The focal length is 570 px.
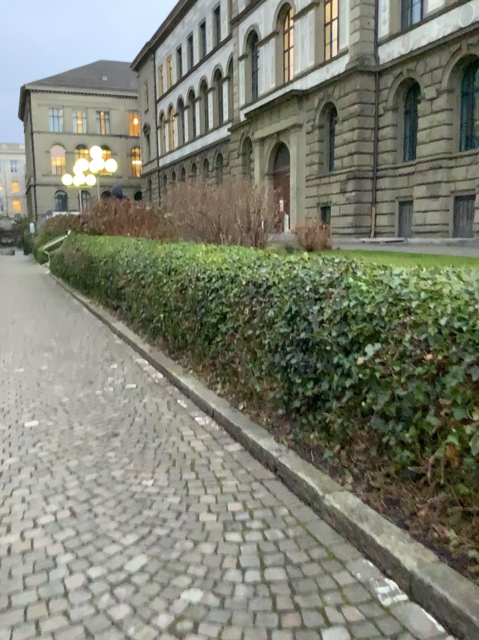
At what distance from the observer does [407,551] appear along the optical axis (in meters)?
2.47

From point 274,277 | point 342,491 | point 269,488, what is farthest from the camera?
point 274,277

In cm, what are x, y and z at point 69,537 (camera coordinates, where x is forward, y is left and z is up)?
(275, 82, -104)

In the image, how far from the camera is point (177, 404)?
486 centimetres

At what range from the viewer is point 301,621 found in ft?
7.07

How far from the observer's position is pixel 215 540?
271 cm

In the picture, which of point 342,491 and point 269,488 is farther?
point 269,488

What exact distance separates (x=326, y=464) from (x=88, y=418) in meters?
2.06

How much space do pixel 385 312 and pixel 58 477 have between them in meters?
2.15

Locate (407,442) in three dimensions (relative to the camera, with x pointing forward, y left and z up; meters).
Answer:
(2.83, -0.83, -0.60)

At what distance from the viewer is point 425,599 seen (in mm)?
2197

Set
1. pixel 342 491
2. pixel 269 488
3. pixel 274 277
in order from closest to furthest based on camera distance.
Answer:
pixel 342 491
pixel 269 488
pixel 274 277

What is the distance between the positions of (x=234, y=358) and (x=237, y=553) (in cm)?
242

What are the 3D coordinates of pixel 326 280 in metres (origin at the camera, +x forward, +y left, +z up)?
(4.02, -0.61, 0.28)

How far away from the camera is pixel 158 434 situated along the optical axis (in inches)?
163

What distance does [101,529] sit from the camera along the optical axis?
9.24 ft

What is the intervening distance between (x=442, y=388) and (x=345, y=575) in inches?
37.0

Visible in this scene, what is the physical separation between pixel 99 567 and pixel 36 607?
0.32m

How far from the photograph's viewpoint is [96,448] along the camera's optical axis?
389cm

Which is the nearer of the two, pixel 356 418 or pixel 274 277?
pixel 356 418

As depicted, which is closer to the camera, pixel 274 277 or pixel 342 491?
pixel 342 491

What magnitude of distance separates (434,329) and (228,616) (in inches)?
63.3

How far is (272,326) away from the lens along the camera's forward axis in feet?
14.1
